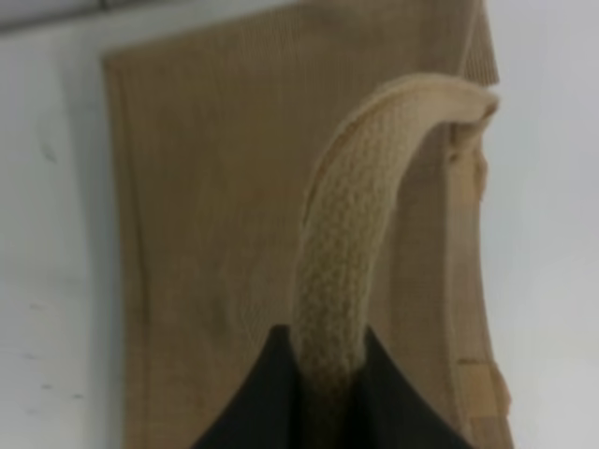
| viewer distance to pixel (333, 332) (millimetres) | 86 |
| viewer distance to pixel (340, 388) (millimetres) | 86 |
